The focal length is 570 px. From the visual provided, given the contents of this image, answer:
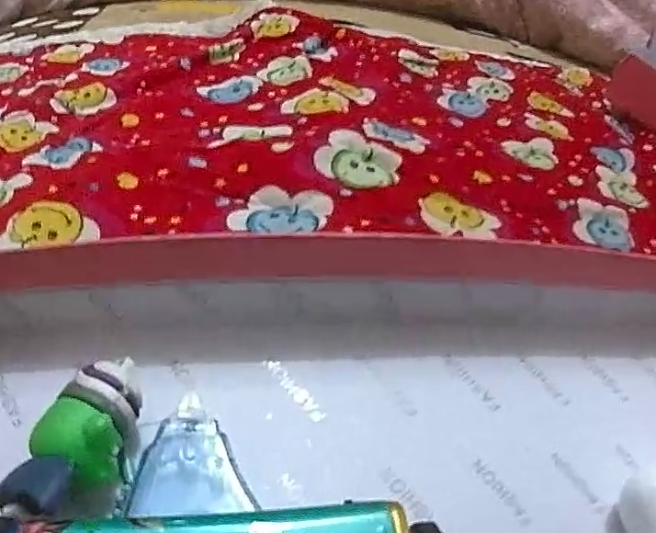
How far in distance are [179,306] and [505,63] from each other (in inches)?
16.31

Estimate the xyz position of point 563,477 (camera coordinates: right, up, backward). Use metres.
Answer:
(0.070, -0.056, -0.144)

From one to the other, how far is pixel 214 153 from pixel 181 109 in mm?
67

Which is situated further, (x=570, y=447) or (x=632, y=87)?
(x=632, y=87)

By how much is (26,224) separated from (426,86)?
27.3 centimetres

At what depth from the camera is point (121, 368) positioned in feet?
0.407

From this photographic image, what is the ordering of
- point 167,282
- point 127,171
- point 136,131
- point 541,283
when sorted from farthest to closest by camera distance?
point 136,131 > point 127,171 > point 541,283 > point 167,282

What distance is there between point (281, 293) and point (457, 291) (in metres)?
0.052

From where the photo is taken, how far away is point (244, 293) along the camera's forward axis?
150mm

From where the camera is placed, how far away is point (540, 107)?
1.219ft

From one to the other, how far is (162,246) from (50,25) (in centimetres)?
49.5

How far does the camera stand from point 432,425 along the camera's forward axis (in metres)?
0.148

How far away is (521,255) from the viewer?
0.524 feet

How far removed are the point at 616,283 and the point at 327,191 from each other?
0.112 meters

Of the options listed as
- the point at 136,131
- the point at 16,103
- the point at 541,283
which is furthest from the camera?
the point at 16,103

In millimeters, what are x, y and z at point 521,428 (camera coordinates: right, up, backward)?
(58, -44, -152)

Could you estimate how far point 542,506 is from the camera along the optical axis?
13.6 cm

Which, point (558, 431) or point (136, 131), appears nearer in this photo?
point (558, 431)

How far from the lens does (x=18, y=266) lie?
0.131 meters

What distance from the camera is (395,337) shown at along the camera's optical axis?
0.164 m

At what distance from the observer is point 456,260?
15.7 cm

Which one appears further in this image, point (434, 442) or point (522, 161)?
point (522, 161)

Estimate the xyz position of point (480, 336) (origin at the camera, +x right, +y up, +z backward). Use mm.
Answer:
(48, -20, -170)
